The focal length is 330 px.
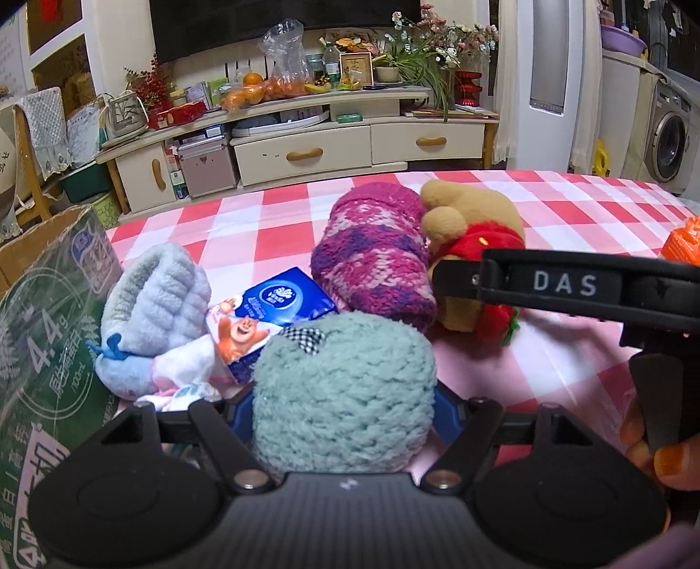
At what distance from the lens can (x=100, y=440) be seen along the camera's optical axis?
6.2cm

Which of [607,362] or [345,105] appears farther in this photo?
[345,105]

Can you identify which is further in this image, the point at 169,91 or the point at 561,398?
the point at 169,91

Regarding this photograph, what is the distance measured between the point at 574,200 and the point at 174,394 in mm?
447

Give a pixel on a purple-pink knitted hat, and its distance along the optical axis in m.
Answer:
(376, 258), 0.167 m

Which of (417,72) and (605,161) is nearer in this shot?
(417,72)

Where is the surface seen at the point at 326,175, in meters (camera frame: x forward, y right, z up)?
(1.208, -0.085, 0.520)

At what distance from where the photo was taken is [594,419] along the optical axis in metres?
0.139

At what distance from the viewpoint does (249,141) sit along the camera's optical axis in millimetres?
1058

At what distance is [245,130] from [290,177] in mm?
261

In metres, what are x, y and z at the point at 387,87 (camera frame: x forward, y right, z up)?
(1.071, 0.157, 0.870)

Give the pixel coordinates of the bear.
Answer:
[472, 219]

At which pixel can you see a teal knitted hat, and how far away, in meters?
[345, 394], 0.104 meters

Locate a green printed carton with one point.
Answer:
[43, 350]

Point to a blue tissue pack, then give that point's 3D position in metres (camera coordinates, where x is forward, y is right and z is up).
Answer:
(280,307), at (0.181, -0.038, 0.001)

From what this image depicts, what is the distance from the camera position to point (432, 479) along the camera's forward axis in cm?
6.1

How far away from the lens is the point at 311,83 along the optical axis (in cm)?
101.4

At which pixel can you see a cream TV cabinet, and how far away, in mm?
(306,149), 1121 mm

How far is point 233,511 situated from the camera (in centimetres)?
5.0

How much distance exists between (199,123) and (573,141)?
1.551 metres

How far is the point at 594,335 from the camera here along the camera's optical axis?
179mm

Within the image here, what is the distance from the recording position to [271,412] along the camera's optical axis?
0.109m

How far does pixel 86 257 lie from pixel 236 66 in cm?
139.7
